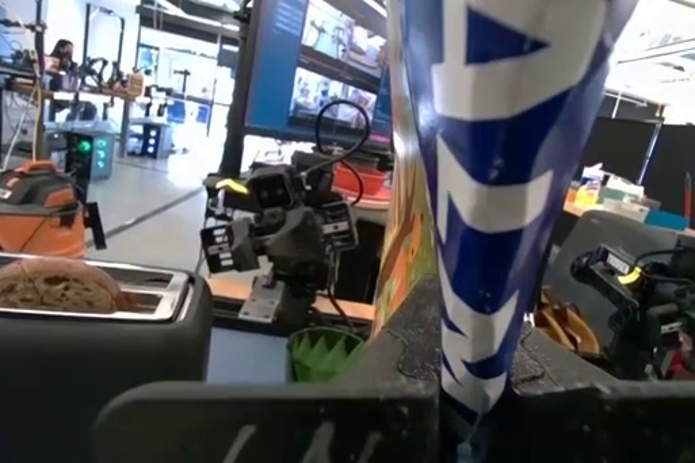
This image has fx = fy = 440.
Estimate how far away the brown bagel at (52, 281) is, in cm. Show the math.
Real size ≈ 3.4 cm
Edge pixels: (51, 309), (54, 259)
Apparent size = √((54 − 51)² + (309 − 259)²) = 50 px
Distance from the camera = focal length × real size ÷ apparent size = 440 × 3.4 ÷ 50 = 29.9 cm
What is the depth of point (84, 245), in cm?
229.6
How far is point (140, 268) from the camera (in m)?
0.376
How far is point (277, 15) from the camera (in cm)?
89.7
